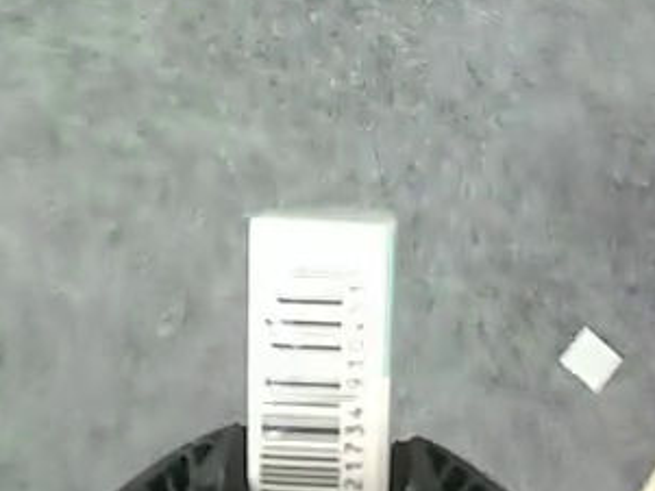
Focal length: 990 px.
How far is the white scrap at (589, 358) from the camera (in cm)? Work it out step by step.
Actual size ≈ 1.4 cm
Endpoints: (570, 343), (613, 377)
Size in pixels = √((613 − 570)² + (377 − 343)²) = 55 px
Depth = focal length × actual size / size in pixels = 990 × 1.4 / 55 = 25.2 cm
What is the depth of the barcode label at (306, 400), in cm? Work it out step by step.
Actual size ≈ 1.2 cm
Endpoints: (263, 399), (359, 403)
Size in pixels = √((359 − 263)² + (403 − 399)²) = 96 px
Depth = focal length × actual size / size in pixels = 990 × 1.2 / 96 = 12.4 cm
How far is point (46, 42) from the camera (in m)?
0.28
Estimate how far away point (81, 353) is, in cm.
27.1
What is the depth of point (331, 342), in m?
0.12
